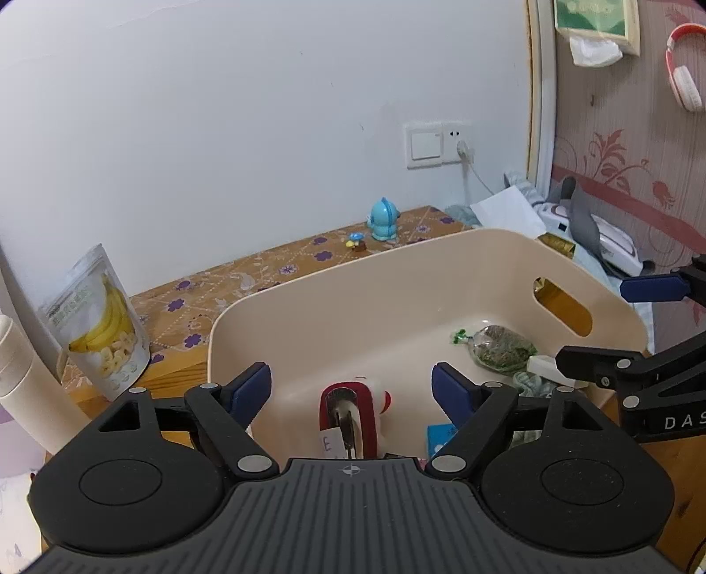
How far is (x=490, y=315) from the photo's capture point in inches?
13.71

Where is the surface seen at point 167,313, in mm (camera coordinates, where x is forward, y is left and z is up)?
(442, 277, -38)

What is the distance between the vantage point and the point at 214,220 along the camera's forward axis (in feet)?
1.648

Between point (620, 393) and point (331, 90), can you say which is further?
point (331, 90)

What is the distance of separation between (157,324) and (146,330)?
0.020 m

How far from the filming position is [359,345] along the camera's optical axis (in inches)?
12.60

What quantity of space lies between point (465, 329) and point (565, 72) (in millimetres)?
696

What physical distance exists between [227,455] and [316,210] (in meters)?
0.543

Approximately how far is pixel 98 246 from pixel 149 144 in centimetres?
18.6

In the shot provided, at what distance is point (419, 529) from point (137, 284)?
1.938ft

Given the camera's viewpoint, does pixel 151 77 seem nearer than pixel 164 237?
Yes

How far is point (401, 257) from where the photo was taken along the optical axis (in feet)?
0.952

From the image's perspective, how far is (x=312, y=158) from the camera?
522mm

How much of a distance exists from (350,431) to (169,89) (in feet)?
1.634

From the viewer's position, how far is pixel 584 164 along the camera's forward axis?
601 millimetres

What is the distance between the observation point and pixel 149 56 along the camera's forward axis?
319 mm

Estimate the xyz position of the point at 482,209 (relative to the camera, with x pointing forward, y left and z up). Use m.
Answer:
(0.379, -0.164, 0.098)

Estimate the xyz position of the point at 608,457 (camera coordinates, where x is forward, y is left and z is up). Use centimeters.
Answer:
(4.9, -5.8, -3.8)

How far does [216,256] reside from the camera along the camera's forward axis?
0.535 meters

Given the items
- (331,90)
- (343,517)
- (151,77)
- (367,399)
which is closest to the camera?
(343,517)

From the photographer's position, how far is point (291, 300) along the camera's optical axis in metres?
0.266

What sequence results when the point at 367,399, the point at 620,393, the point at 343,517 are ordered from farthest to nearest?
the point at 367,399
the point at 620,393
the point at 343,517
